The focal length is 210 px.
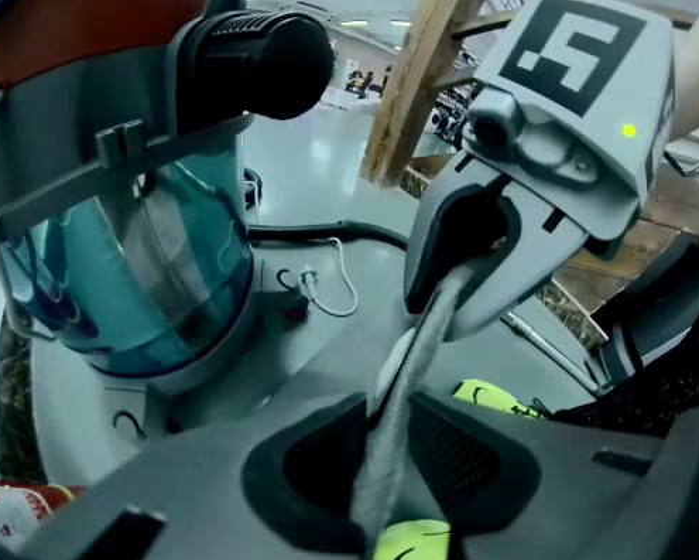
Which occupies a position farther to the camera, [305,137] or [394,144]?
[305,137]

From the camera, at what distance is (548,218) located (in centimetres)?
7.3

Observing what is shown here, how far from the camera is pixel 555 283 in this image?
0.571 m

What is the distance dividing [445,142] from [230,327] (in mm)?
4017

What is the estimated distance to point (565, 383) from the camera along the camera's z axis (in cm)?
39.6

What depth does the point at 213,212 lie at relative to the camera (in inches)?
8.01

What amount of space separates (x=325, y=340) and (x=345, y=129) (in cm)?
190.9

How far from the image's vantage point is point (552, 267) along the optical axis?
0.231 ft

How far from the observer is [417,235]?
14.3 cm

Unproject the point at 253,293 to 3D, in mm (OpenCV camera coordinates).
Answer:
(-140, 19, 306)

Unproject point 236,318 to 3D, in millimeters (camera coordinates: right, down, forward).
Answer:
(-157, 52, 284)

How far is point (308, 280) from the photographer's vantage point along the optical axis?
45.6 cm

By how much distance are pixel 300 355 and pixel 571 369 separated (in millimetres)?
781

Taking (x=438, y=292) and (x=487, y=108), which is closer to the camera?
(x=487, y=108)

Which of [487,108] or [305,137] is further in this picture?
[305,137]

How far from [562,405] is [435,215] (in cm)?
68.3

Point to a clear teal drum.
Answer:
(120,243)

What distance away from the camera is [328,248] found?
0.554 m

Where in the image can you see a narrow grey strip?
(408, 385)
